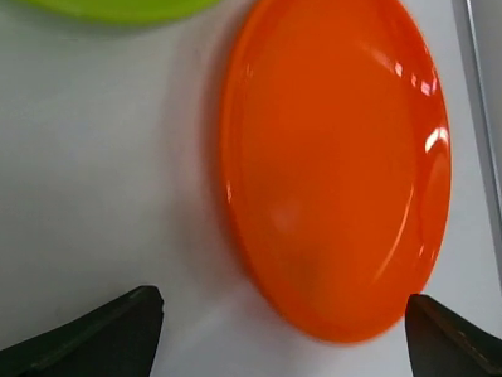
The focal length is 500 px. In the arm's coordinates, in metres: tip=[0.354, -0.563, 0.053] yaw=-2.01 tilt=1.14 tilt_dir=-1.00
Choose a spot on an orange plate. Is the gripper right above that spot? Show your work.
Orange plate: at (331, 146)
Going straight down, the gripper lands at: (213, 293)
Offset right in the image ≈ 0.057 m
Offset up in the image ≈ 0.058 m
Image right, in the arm's axes = (cos(yaw), sin(yaw)) = (cos(-2.01), sin(-2.01)) = (-0.425, -0.905)
Image up, in the arm's axes = (-sin(yaw), cos(yaw)) = (0.905, -0.425)
Move = offset right * image right + offset up * image up = 0.057 * (-0.425, -0.905) + 0.058 * (0.905, -0.425) = (0.028, -0.076) m
New position = tip + move = (0.354, -0.563) + (0.028, -0.076) = (0.382, -0.639) m
Length of the move = sqrt(0.028^2 + (-0.076)^2) = 0.081 m
Lined up (within 0.02 m)? 0.081 >= 0.02, so no
